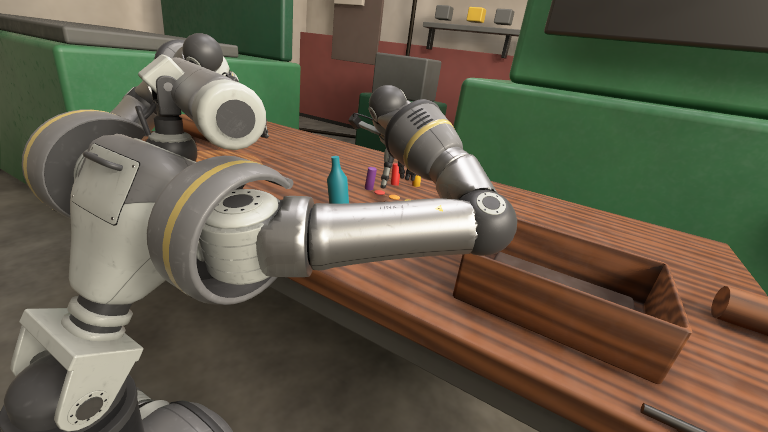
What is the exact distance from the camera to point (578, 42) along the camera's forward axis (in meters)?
1.904

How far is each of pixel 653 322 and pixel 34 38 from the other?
134.56 inches

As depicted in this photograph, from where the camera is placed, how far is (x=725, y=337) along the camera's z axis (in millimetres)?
834

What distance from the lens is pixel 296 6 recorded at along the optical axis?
669.0 centimetres

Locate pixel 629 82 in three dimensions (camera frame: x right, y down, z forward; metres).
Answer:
(1.266, -0.689, 1.845)

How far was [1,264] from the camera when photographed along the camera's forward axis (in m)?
2.046

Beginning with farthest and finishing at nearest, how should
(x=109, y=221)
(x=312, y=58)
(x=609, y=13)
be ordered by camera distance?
(x=312, y=58)
(x=609, y=13)
(x=109, y=221)

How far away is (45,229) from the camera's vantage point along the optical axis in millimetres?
2431

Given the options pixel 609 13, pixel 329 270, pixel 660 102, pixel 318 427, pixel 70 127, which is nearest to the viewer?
pixel 70 127

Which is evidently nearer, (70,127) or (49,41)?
(70,127)

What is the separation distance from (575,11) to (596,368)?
1690 millimetres

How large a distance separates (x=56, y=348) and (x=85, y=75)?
2.447 m

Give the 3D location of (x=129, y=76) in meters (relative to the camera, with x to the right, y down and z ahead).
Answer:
(-1.706, -0.935, 2.398)

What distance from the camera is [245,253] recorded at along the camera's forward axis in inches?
17.19

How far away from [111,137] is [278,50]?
11.444 ft

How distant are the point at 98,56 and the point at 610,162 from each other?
305.8 centimetres

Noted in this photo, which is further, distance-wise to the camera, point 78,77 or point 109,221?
point 78,77

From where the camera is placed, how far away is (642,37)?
160.2 cm

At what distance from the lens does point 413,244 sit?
0.470m

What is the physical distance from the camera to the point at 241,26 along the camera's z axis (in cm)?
372.7

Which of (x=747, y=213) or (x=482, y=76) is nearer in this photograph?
(x=747, y=213)

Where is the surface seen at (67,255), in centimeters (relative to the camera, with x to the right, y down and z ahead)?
(-194.5, 24.3, 219.9)

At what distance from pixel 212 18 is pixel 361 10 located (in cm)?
304.9
